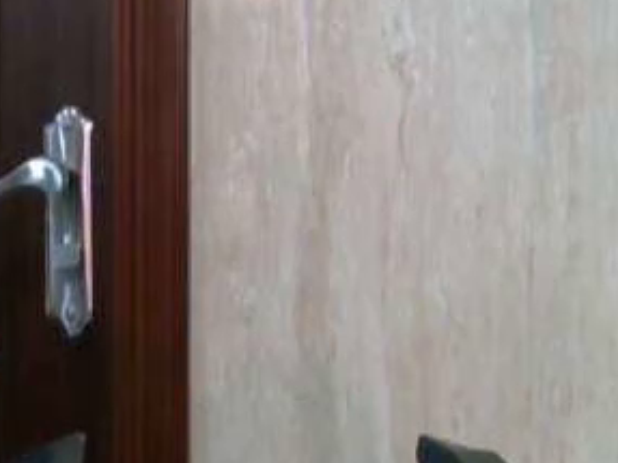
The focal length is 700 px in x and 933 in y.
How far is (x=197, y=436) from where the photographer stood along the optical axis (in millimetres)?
502

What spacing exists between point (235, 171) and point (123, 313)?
11.0 centimetres

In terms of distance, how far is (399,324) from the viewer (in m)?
0.510

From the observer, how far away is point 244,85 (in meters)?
0.505

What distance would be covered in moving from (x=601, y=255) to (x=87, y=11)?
0.432 metres

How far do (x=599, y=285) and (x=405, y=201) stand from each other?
0.139 metres

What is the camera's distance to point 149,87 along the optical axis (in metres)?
0.483

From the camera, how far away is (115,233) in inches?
19.12

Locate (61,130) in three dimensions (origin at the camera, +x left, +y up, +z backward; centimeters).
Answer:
(21.4, 6.6, -58.5)

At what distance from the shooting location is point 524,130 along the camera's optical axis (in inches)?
20.26

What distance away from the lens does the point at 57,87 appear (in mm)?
593

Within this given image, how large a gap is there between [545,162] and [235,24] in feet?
0.754

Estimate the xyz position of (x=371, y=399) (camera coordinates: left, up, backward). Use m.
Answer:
(-0.043, -0.089, -0.508)

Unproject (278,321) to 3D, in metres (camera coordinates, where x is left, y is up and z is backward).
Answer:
(0.023, -0.048, -0.505)

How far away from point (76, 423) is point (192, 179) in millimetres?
212

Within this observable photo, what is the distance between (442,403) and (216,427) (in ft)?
0.526

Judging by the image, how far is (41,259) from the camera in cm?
59.1

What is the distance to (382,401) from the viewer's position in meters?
0.509
